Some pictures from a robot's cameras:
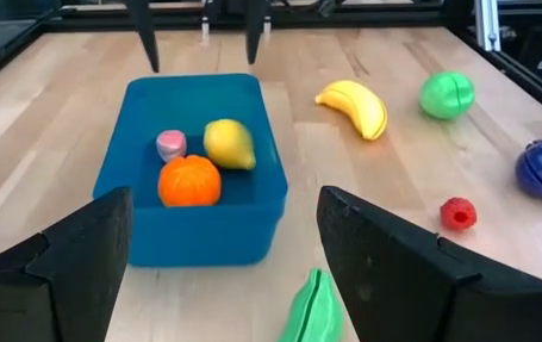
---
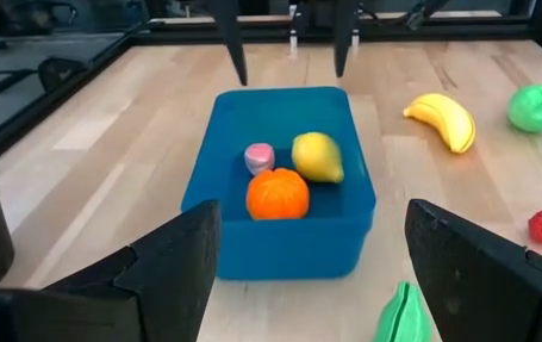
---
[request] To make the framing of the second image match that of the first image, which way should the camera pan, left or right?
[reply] Right
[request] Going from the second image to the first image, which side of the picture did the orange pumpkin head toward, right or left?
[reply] Left
